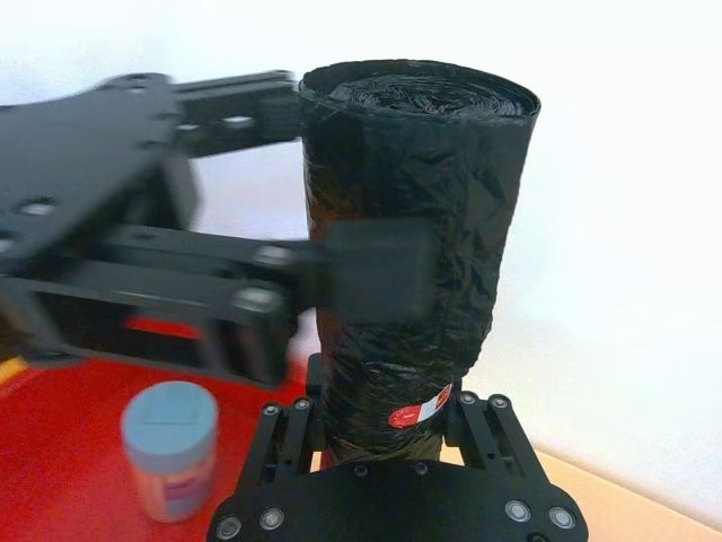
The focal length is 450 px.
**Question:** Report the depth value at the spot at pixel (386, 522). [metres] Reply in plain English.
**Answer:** From where the picture was taken, the spot at pixel (386, 522) is about 0.097 m away.

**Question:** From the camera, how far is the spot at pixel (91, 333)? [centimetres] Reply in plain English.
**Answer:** Looking through the camera, the spot at pixel (91, 333) is about 7.4 cm away.

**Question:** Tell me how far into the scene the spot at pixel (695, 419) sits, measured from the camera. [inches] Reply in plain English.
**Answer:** The camera is separated from the spot at pixel (695, 419) by 9.3 in.

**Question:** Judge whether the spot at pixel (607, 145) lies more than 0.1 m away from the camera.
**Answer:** Yes.

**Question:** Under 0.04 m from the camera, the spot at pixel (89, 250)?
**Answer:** No.

